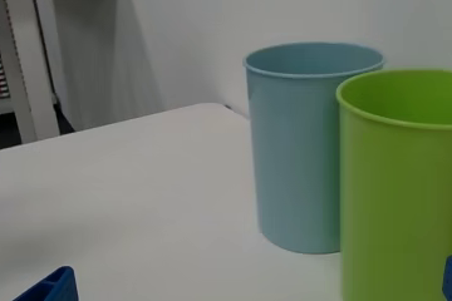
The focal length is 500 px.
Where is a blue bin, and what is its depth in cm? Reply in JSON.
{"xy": [293, 100], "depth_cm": 51.0}
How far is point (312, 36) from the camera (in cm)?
79.9
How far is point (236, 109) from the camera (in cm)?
108.0
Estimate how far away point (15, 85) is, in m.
2.483
